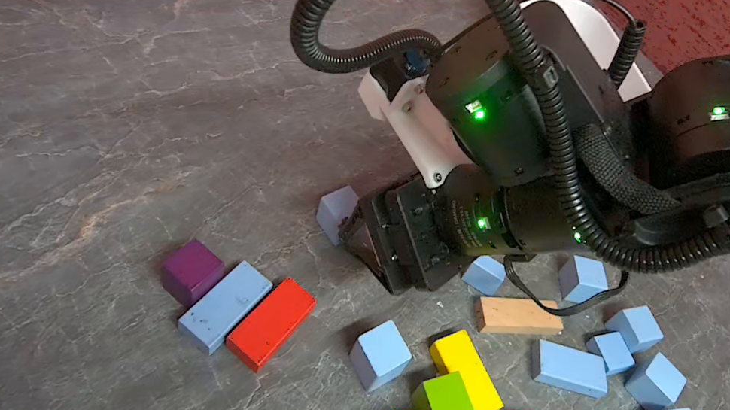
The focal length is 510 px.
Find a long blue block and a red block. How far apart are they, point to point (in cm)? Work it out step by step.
Long blue block: pixel (564, 367), depth ≈ 41.3 cm
Red block: pixel (287, 305), depth ≈ 37.0 cm
Difference across the image ≈ 22.1 cm
Depth difference = 41.3 − 37.0 = 4.3 cm
Total distance = √(difference across the image² + depth difference²) = √(22.1² + 4.3²) = 22.5 cm
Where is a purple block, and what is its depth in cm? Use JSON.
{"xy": [193, 267], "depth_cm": 35.0}
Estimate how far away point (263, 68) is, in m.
0.53
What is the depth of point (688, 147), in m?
0.22
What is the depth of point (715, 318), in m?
0.52
